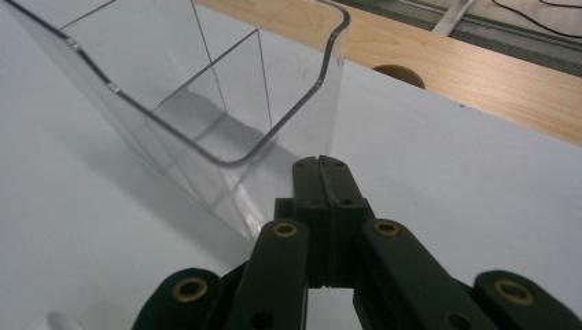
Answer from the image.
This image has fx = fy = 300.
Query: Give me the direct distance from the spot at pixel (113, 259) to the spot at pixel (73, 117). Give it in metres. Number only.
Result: 0.117
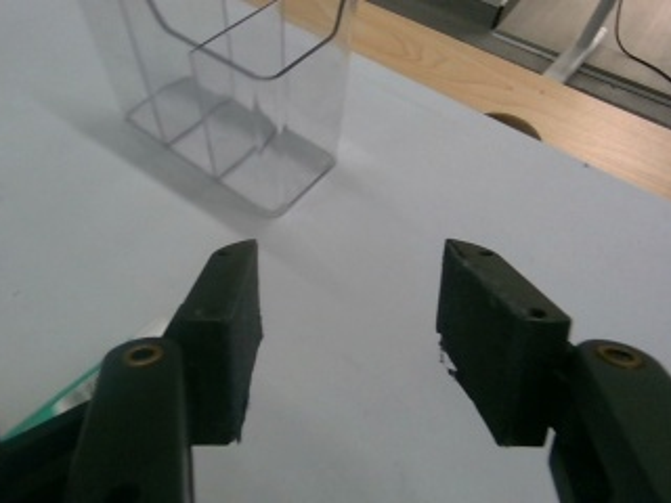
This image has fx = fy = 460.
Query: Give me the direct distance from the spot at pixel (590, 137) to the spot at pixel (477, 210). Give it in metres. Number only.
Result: 0.136
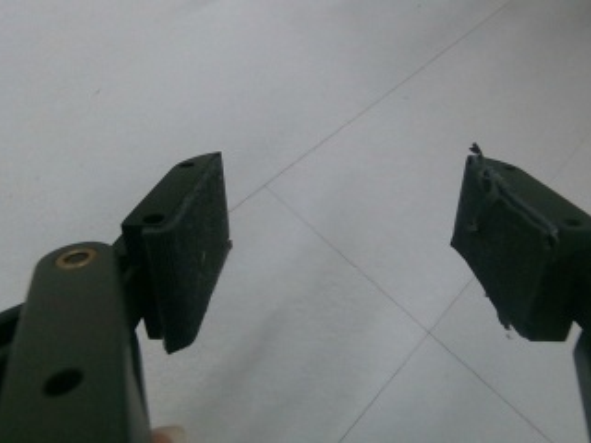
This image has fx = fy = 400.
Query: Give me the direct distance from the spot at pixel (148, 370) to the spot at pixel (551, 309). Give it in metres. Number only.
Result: 0.123
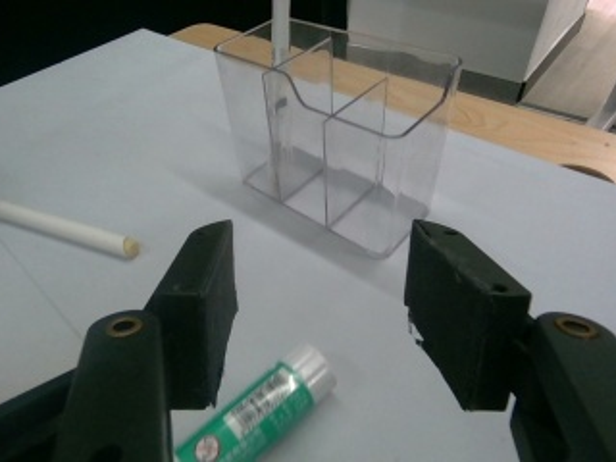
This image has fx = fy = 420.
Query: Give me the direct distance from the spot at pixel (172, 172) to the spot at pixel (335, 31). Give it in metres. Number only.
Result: 0.162
